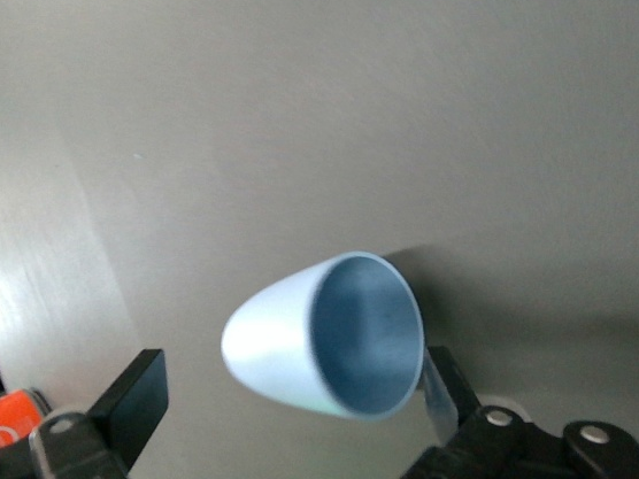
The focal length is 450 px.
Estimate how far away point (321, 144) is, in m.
0.26
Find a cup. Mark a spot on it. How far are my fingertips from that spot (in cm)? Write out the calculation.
Where the fingertips would meet: pixel (297, 376), depth ~ 16.4 cm
Cup: pixel (328, 341), depth ~ 24.5 cm
Ahead = object depth - fingertip depth = 24.5 - 16.4 = 8.1 cm
Right of the fingertips ~ 1.2 cm
Down from the fingertips ~ 1.1 cm
Straight-line distance = sqrt(ahead**2 + right**2 + down**2) = sqrt(8.1**2 + 1.2**2 + 1.1**2) = 8.3 cm
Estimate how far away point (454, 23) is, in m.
0.20
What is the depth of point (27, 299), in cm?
72.0
